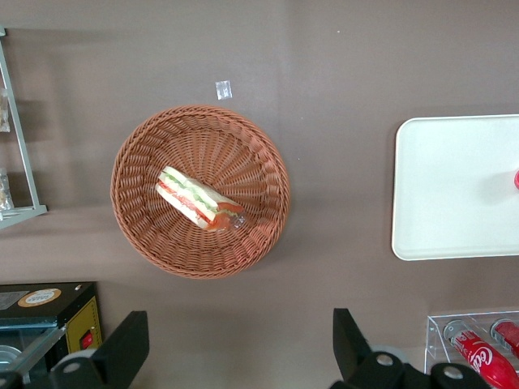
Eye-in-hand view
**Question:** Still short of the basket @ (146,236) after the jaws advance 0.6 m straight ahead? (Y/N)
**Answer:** N

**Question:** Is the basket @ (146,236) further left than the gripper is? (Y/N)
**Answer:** Y

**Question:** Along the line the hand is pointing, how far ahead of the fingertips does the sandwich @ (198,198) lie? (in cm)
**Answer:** 31.2

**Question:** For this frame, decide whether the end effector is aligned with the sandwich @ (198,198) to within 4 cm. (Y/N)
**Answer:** N

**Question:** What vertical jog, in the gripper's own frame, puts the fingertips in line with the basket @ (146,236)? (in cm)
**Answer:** 7.7 down

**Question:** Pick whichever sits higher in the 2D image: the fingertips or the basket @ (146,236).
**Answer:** the basket @ (146,236)

